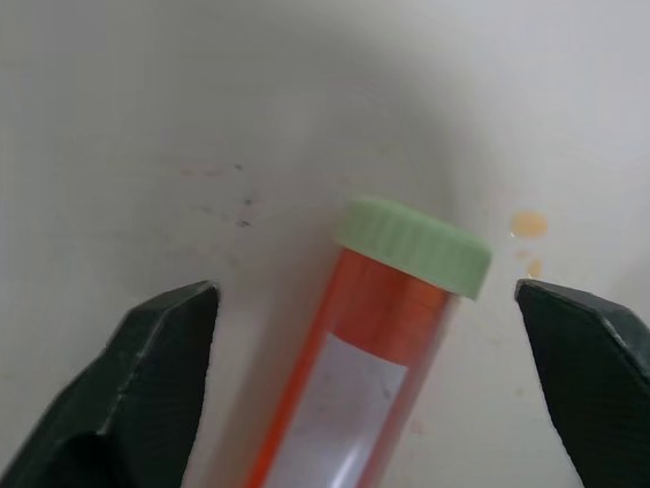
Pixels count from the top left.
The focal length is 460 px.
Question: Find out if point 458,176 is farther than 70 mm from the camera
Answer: Yes.

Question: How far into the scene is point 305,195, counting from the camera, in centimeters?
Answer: 11.1 cm.

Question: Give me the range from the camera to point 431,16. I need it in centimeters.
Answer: 11.4 cm.

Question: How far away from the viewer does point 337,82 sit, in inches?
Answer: 4.4 in.

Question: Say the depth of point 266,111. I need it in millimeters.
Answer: 108 mm.

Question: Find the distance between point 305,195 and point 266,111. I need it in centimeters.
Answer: 2.2 cm.

